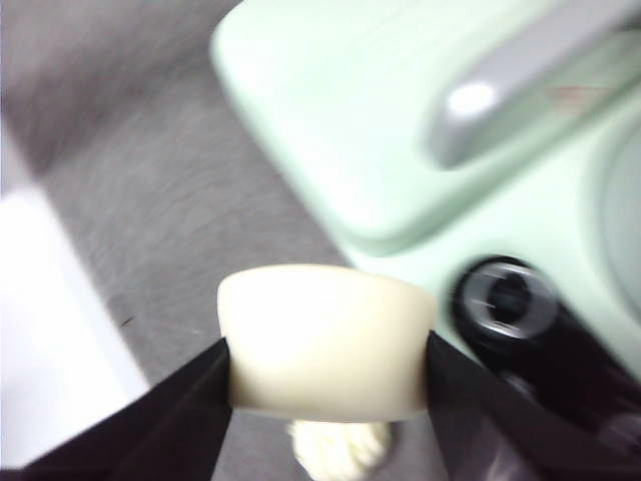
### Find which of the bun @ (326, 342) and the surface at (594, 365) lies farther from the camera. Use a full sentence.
Checking the bun @ (326, 342) against the surface at (594, 365), the farther from the camera turns out to be the surface at (594, 365).

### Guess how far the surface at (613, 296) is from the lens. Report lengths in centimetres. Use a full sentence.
In camera coordinates, the surface at (613, 296) has a depth of 21.7 cm.

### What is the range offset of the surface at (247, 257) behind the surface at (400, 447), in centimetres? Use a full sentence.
Measured from the camera, the surface at (247, 257) sits behind the surface at (400, 447) by 4.2 cm.

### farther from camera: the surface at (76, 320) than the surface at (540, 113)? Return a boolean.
true

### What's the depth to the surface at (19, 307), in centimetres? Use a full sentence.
Looking through the camera, the surface at (19, 307) is about 31.4 cm away.

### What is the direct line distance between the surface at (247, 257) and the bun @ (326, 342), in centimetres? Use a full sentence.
The estimated distance from the bun @ (326, 342) to the surface at (247, 257) is 21.1 cm.

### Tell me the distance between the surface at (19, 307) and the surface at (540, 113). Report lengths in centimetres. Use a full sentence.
The estimated distance from the surface at (540, 113) to the surface at (19, 307) is 34.5 cm.

